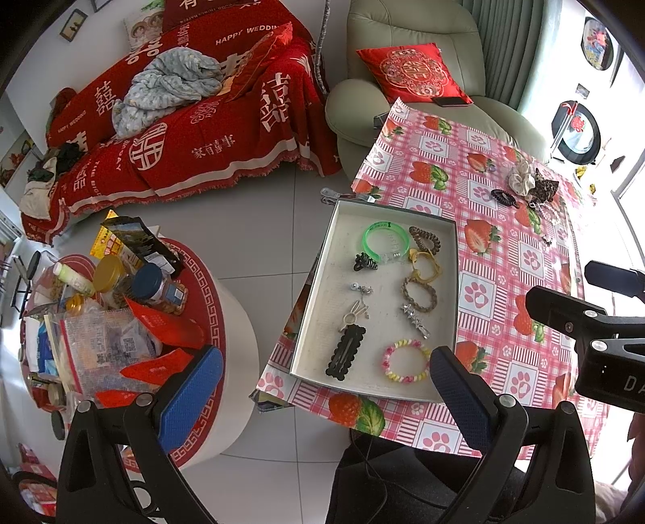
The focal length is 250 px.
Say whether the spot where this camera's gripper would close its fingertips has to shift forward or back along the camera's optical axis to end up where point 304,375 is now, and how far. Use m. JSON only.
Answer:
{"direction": "forward", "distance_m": 0.190}

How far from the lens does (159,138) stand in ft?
2.858

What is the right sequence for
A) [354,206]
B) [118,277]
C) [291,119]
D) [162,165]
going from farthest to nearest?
1. [162,165]
2. [291,119]
3. [118,277]
4. [354,206]

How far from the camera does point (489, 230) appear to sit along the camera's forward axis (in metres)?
0.401

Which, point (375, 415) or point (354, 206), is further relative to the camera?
point (354, 206)

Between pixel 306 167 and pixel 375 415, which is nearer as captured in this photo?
pixel 375 415

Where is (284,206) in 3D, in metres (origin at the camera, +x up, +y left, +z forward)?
(0.323, 0.194, 1.130)

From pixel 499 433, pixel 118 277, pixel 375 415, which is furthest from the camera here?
pixel 118 277

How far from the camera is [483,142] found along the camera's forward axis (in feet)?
1.722

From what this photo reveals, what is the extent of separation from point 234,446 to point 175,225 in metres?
1.110

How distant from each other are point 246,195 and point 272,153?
28.0cm

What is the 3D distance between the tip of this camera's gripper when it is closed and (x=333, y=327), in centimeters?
22.1

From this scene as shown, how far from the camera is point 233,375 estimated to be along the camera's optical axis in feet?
2.028

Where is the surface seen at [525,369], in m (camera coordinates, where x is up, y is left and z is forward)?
(-0.155, -0.332, 0.290)

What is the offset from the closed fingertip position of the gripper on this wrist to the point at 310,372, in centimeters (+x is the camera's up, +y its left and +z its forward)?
(-9.8, 2.0, 19.2)

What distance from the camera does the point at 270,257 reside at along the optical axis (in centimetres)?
103.0

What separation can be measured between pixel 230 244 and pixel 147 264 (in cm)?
59.0

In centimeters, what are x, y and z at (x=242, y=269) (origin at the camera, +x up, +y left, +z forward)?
(2.5, 35.2, 101.9)

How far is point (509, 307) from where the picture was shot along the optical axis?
33.8 centimetres

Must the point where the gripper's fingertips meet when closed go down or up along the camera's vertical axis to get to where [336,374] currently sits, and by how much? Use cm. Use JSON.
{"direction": "down", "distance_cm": 9.6}

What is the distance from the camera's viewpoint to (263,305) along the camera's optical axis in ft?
3.110

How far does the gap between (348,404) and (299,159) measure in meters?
1.012

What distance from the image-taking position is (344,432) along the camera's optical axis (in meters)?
0.745

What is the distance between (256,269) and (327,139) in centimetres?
62.6

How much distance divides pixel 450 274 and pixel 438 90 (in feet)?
3.115

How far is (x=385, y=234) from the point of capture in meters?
0.403

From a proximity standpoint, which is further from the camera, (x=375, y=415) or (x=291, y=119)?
(x=291, y=119)
